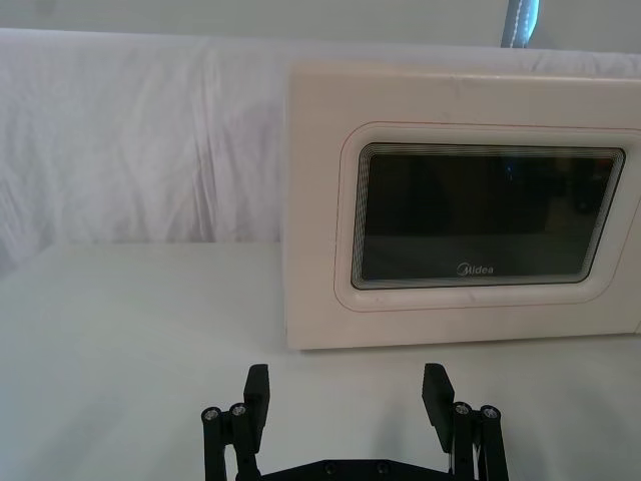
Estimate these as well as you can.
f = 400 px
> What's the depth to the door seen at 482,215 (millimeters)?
approx. 336 mm
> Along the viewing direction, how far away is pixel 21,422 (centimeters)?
approx. 30.0 cm
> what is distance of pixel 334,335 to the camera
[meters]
approx. 0.355 m
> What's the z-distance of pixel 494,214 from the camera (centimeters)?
approx. 33.7 cm
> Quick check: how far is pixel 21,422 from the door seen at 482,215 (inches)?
approx. 15.7 in
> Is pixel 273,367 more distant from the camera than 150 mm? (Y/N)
Y
